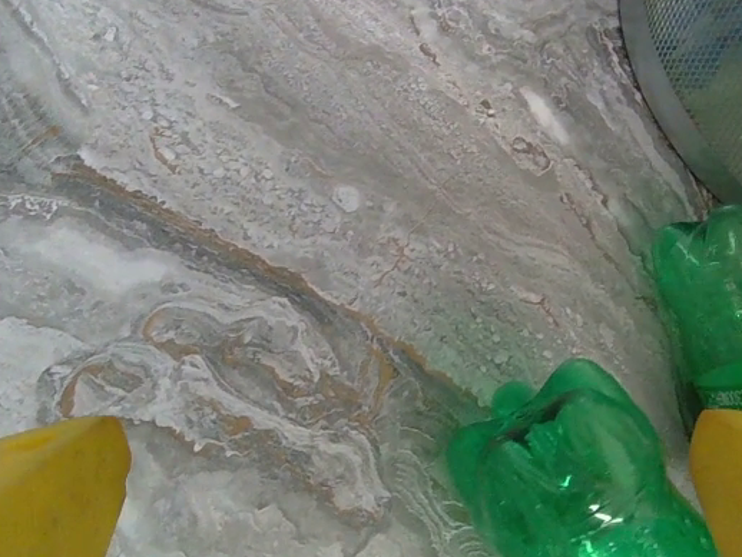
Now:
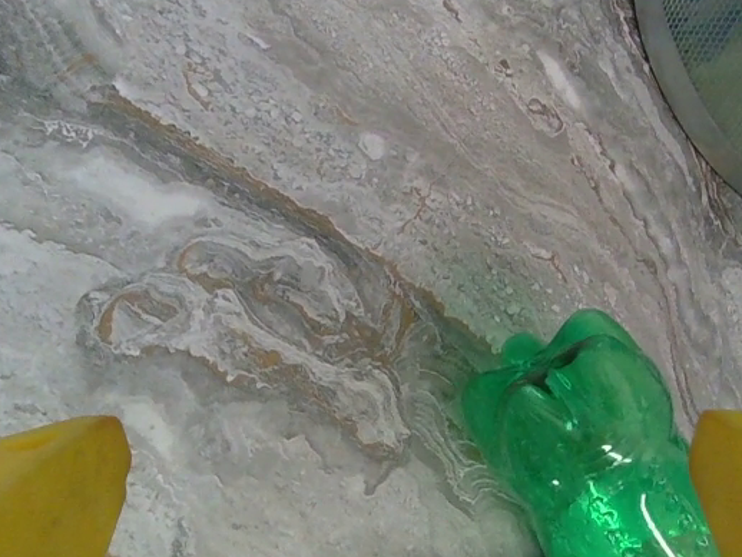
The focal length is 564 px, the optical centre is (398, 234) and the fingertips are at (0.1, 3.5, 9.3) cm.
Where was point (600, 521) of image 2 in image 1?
out of view
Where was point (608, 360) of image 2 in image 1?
[591, 414]
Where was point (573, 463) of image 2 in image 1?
[557, 525]
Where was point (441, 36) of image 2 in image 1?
[418, 81]
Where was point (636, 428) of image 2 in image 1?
[625, 487]
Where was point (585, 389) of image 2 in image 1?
[569, 446]
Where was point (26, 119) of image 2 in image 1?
out of view
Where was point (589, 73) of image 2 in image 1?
[577, 107]
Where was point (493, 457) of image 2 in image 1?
[477, 520]
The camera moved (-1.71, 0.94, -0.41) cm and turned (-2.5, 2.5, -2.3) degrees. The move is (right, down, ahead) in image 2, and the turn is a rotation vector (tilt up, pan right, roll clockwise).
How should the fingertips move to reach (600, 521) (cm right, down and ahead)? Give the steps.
Match in image 1: out of view, so can't triangulate
Depth by eye: about 16.4 cm
Right of the camera: about 6.0 cm
Down from the camera: about 8.5 cm
From the fingertips = (right, down, depth) - fingertips = (6.0, 8.5, 16.4) - (0.1, 3.5, 9.3) = (5.9, 5.0, 7.1) cm
Would the fingertips close on that exact spot? no
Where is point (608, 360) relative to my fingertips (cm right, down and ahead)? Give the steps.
Match in image 1: (591, 414)
Lens distortion: small
Without the rotation = (591, 414) rotated by (2.5, -2.5, 2.3) degrees = (555, 392)
Shift in x = 555 - 608 = -53 px
Pixels from centre = 555 - 398 = 157 px
Depth = (focal length * move right - pixels from centre * move ahead) / shift = (564 * (-1.71) - 157 * (-0.41)) / (-53) = (-964.44 - (-64.37)) / (-53) = -900.07 / (-53) = 17.0 cm
Right of the camera = (x - centre x) * depth / focal length = (608 - 398) * 17.0 / 564 = 6.3 cm
Down from the camera = (y - centre y) * depth / focal length = (360 - 234) * 17.0 / 564 = 3.8 cm
From the fingertips = (right, down, depth) - fingertips = (6.3, 3.8, 17.0) - (0.1, 3.5, 9.3) = (6.2, 0.3, 7.7) cm
Would the fingertips close on that exact spot? no
